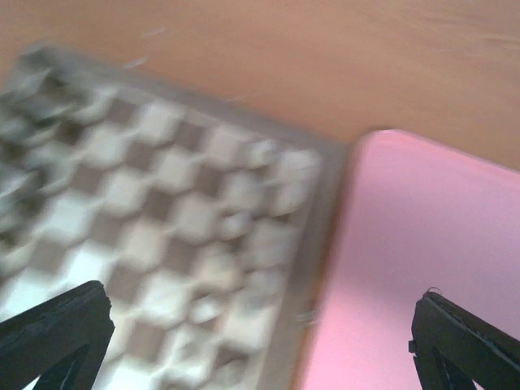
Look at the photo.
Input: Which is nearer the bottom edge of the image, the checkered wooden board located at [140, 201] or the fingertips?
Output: The fingertips are nearer the bottom of the image than the checkered wooden board located at [140, 201].
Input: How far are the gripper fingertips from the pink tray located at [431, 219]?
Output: About 9.8 inches from the pink tray located at [431, 219].
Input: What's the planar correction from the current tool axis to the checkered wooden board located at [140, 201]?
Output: The sideways and vertical offset from the gripper's axis to the checkered wooden board located at [140, 201] is 3.7 inches to the left and 1.5 inches down.
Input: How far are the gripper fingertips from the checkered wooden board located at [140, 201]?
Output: About 6.9 inches from the checkered wooden board located at [140, 201].
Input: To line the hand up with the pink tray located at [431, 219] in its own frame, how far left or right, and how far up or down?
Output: The in-plane displacement from the gripper axis to the pink tray located at [431, 219] amounts to 6.0 inches to the right and 2.9 inches down.
